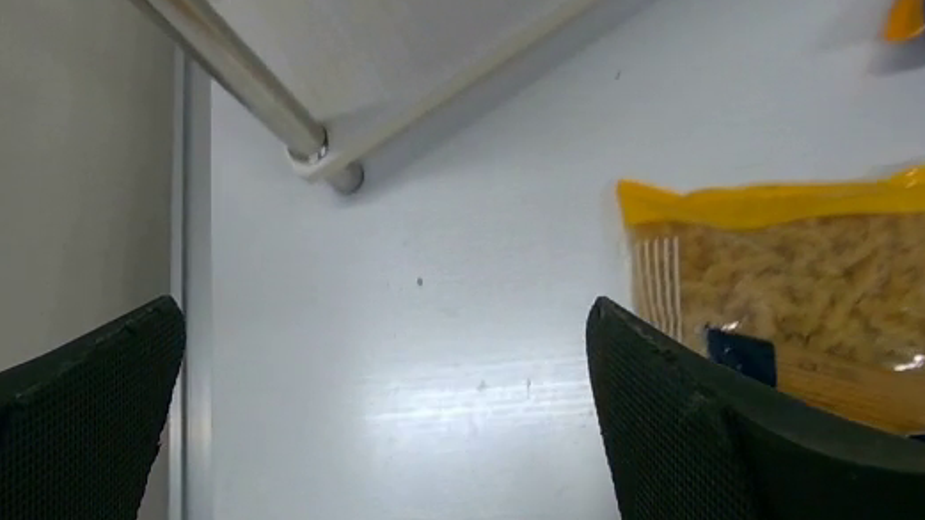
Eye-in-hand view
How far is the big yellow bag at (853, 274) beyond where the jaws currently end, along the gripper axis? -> 0.135 meters
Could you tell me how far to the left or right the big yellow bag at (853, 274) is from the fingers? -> right 0.241 meters
